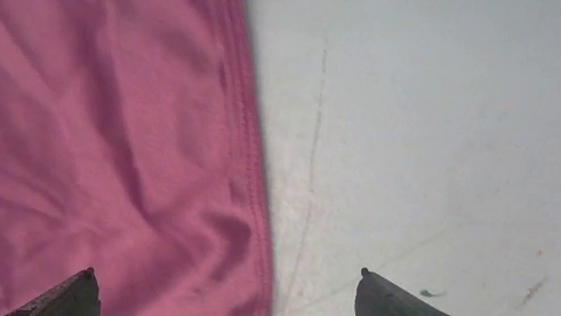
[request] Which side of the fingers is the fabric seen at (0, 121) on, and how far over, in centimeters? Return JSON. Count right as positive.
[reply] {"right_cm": -10.2}
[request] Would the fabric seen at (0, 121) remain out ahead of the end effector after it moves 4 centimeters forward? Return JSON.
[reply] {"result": true}
